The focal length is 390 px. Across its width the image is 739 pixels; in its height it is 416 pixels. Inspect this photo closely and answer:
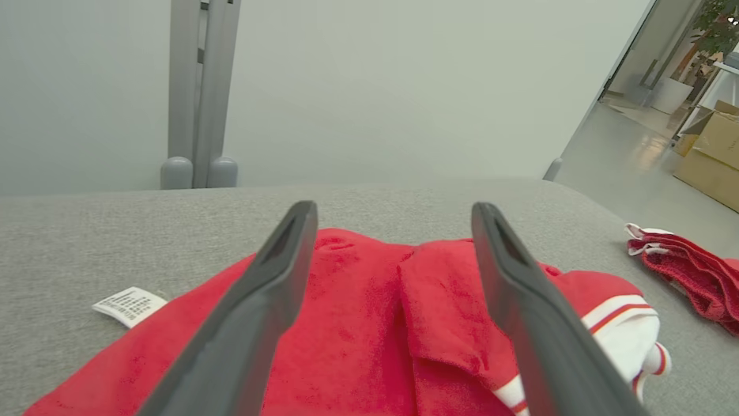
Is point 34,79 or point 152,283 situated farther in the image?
point 34,79

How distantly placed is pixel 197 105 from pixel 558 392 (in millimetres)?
591

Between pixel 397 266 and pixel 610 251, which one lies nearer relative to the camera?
pixel 397 266

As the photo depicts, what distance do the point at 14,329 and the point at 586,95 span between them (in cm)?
115.9

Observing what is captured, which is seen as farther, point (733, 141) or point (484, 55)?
point (733, 141)

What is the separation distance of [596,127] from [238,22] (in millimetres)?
3271

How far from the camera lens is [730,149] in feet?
6.544

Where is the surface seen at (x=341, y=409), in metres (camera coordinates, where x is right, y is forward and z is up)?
(-0.012, 0.177, -0.091)

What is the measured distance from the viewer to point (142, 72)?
48.3 cm

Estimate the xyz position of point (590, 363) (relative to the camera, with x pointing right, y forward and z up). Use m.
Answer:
(0.036, 0.062, -0.026)

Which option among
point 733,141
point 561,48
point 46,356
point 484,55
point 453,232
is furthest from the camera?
point 733,141

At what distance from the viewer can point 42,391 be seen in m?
0.165

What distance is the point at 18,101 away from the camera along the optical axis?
0.434 m

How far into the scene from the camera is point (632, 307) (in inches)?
9.53

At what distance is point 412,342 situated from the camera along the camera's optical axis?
194 millimetres

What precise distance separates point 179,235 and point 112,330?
0.275ft

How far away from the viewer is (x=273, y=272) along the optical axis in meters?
0.082

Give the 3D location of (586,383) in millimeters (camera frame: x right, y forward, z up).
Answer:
(34, 59, -28)

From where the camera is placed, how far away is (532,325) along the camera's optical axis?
0.071 meters

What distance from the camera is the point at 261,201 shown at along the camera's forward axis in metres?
0.339

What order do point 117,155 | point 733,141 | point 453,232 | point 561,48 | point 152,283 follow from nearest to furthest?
1. point 152,283
2. point 453,232
3. point 117,155
4. point 561,48
5. point 733,141

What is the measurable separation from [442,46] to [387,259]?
0.564m

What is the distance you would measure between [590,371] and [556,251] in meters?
0.371
